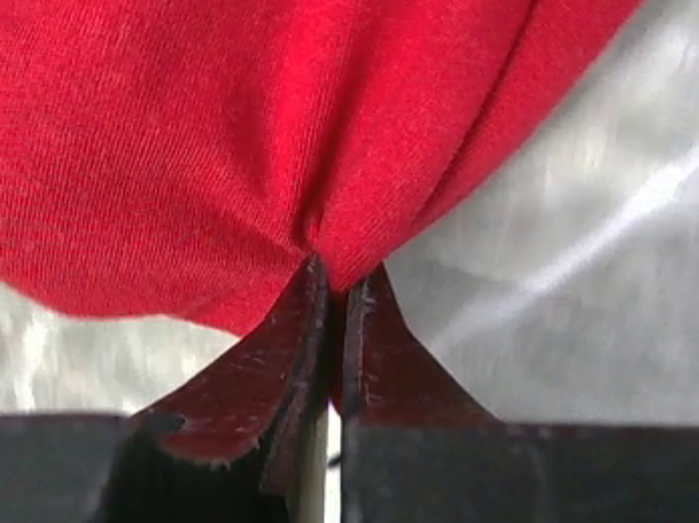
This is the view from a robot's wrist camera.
Relative to the camera, point (494, 240) sits at a depth of 14.2 centimetres.
Of point (57, 238) and point (452, 39), the one farther from the camera is point (57, 238).
Measured from the camera, point (695, 21) is 11.6 centimetres away.
